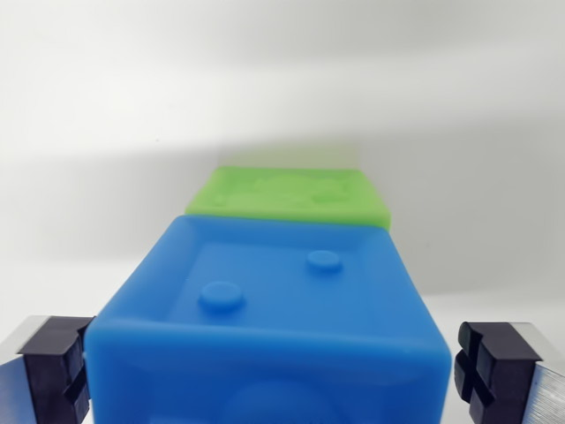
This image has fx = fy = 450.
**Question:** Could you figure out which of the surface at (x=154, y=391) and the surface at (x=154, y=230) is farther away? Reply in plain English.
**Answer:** the surface at (x=154, y=230)

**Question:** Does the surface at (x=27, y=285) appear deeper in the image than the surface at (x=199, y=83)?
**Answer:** yes

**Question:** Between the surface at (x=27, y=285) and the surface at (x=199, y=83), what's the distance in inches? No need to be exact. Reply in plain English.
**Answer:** Roughly 4 inches.

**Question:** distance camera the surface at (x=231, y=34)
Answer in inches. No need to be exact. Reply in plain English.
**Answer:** Estimated at 6 inches.

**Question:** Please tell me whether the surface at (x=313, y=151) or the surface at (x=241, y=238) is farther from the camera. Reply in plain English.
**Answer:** The surface at (x=313, y=151), it's more distant.

